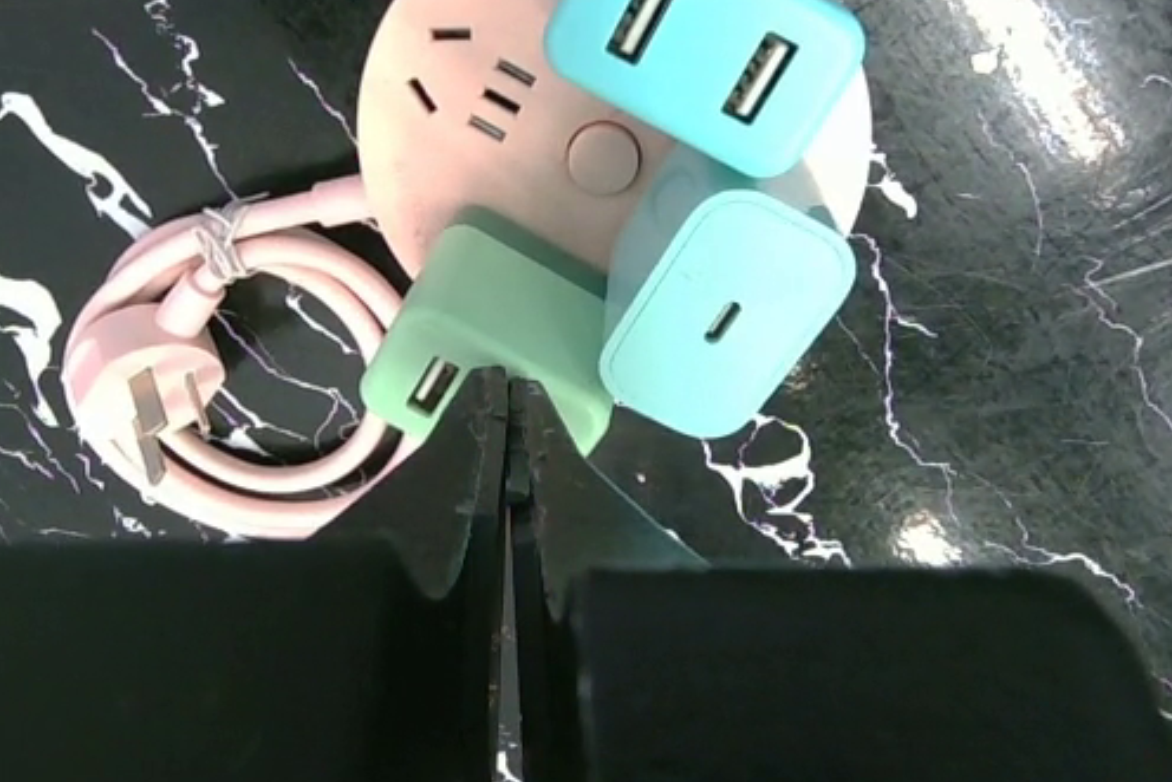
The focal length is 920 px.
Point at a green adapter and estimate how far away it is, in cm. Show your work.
Position in the image: (497, 296)
Opposite edges: (406, 301), (610, 409)
Apparent size = sqrt((610 - 406)^2 + (409 - 301)^2) = 231 px
True size ≈ 3.9 cm
Depth = focal length * true size / apparent size = 920 * 3.9 / 231 = 15.5 cm
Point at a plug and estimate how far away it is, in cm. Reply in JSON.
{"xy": [679, 24], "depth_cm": 12.4}
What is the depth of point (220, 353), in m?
0.253
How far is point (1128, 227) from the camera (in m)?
0.198
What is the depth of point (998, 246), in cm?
20.5
